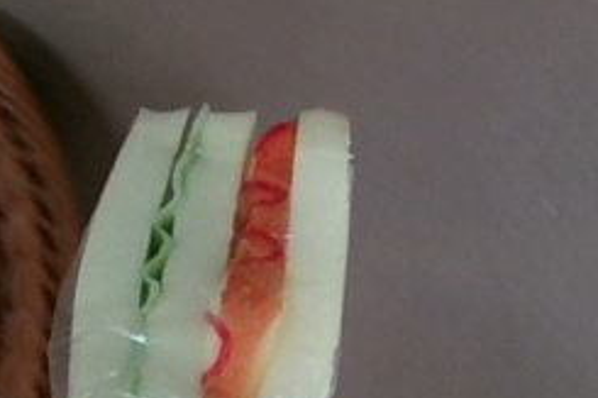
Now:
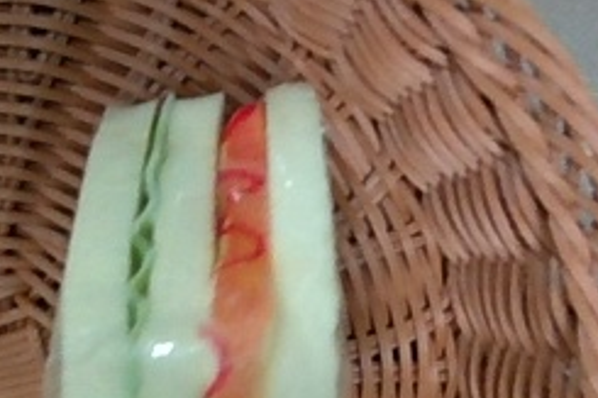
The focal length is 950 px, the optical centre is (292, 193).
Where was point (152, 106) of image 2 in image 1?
moved
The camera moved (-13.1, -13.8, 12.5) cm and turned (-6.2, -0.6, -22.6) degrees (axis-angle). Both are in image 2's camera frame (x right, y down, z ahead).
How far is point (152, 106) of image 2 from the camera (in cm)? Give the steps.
In image 1: it moved, so can't triangulate
Estimated depth ≈ 19.5 cm
